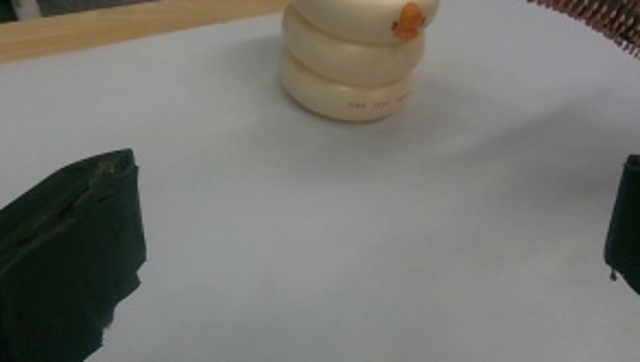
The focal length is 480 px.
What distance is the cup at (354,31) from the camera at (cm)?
About 28.4cm from the camera.
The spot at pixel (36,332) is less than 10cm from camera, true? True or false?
true
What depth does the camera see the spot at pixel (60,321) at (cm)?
The camera is 6.7cm from the spot at pixel (60,321).
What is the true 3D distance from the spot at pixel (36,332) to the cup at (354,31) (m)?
Around 0.254m.
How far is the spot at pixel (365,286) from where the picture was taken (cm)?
The camera is 25.0cm from the spot at pixel (365,286).
